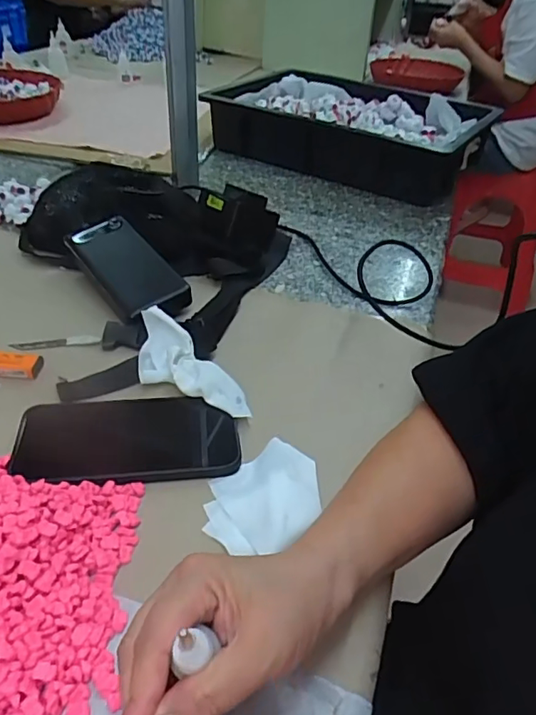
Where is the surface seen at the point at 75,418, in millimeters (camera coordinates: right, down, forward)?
(-154, 49, 430)

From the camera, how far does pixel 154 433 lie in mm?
449

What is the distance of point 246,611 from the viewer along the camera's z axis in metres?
0.245

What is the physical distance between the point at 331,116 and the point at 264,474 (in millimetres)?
736

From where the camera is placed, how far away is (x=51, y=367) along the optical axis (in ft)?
1.549

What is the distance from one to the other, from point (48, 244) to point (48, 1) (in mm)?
1792

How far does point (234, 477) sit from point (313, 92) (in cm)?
93.1

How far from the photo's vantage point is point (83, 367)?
0.479 meters

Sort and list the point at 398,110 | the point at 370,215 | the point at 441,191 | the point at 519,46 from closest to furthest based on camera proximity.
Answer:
1. the point at 370,215
2. the point at 441,191
3. the point at 398,110
4. the point at 519,46

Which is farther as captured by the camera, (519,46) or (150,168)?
(519,46)

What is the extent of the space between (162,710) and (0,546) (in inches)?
5.50

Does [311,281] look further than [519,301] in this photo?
No

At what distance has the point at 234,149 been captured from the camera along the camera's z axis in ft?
3.183

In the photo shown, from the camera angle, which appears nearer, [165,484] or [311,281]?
[165,484]

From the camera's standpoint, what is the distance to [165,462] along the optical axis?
1.492 feet

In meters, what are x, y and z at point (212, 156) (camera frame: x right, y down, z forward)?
(-0.100, -0.362, 0.969)

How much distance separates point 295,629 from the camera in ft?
0.817

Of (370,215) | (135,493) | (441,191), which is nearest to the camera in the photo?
(135,493)

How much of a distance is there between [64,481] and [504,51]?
1878 mm

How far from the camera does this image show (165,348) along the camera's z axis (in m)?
0.468

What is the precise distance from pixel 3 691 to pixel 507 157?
76.28 inches

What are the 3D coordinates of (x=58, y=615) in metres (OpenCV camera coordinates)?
(-0.116, 0.143, 0.298)

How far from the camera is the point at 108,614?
1.005ft
